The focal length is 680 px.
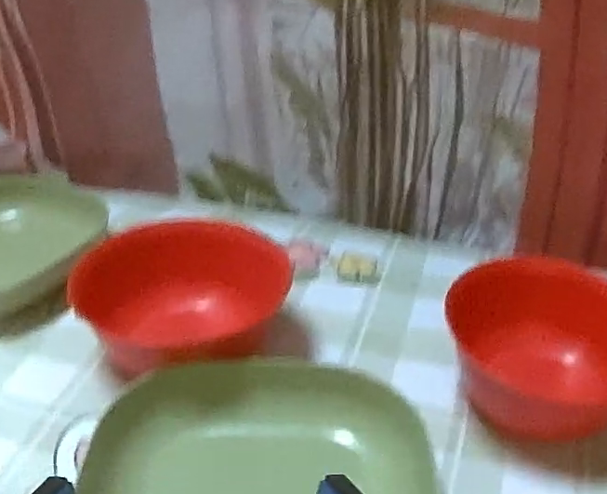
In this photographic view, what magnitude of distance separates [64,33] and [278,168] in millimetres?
205

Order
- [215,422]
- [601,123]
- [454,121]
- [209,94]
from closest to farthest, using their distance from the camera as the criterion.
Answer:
[215,422], [601,123], [454,121], [209,94]

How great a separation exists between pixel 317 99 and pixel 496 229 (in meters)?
0.166

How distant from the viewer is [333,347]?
38.7 centimetres

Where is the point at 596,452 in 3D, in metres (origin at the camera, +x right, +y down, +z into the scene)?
(0.151, 0.098, 0.318)

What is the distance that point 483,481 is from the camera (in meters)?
0.306

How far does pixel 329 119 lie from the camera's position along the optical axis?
520mm

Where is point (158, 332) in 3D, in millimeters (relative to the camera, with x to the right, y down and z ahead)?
(-82, 48, 387)

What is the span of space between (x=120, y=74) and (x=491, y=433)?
1.288ft

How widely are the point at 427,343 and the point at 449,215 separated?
0.168 m

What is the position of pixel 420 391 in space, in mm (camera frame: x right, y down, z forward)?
(63, 74, 358)

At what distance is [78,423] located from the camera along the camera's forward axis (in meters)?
0.331

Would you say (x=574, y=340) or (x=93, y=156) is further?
(x=93, y=156)

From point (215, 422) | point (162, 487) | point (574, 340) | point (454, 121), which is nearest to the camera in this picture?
point (162, 487)

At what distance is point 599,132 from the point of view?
0.454 metres

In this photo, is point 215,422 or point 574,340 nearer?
point 215,422

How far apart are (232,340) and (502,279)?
15.3 cm

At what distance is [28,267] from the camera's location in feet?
1.453

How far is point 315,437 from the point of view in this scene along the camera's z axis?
31.7 centimetres

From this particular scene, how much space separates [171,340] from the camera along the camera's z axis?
38.4 cm

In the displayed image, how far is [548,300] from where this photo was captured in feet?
1.230

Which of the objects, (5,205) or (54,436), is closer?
(54,436)

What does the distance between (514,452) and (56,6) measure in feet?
1.488
